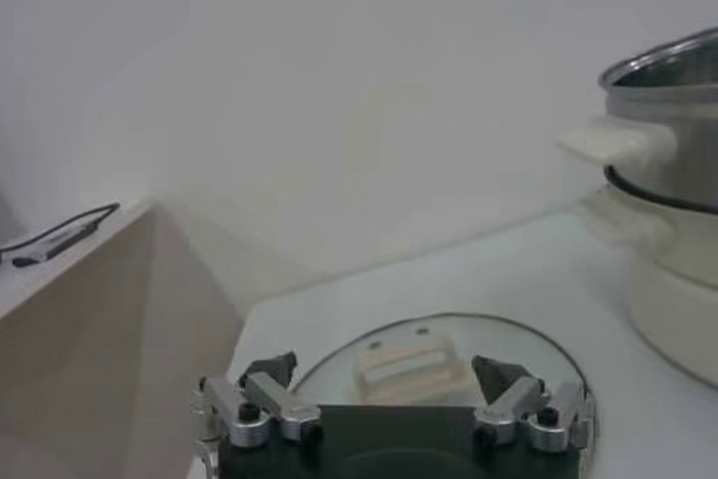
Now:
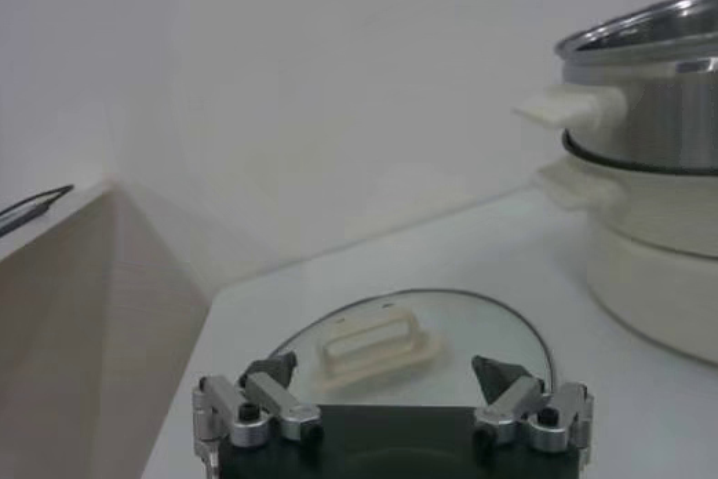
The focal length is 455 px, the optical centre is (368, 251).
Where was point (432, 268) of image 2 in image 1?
[465, 291]
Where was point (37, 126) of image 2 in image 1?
[88, 147]
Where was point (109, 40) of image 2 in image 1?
[157, 66]
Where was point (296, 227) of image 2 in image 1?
[330, 245]
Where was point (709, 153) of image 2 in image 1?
out of view
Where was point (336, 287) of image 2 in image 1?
[370, 308]
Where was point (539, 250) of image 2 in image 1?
[576, 276]
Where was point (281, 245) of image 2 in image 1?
[315, 263]
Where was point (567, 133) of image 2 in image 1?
[610, 166]
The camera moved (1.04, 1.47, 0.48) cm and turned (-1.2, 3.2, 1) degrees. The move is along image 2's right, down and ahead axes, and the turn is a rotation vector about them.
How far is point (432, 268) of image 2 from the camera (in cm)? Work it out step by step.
Match in image 1: (465, 291)
Lens distortion: small
Corrected for the turn = (465, 291) rotated by (1.2, -3.2, -1) degrees = (439, 280)
Disparity in y = 280 - 268 = 12 px
Pixels from centre = 280 - 251 = 29 px
Depth = (focal length * move down - pixels from centre * move ahead) / disparity = (455 * 1.47 - 29 * 0.48) / 12 = (668.85 - 13.92) / 12 = 654.93 / 12 = 54.6 cm
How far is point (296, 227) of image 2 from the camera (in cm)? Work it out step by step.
Match in image 1: (330, 245)
Lens distortion: small
Corrected for the turn = (330, 245) rotated by (1.2, -3.2, -1) degrees = (304, 236)
Disparity in y = 236 - 227 = 9 px, too small to triangulate
Depth: about 66.7 cm
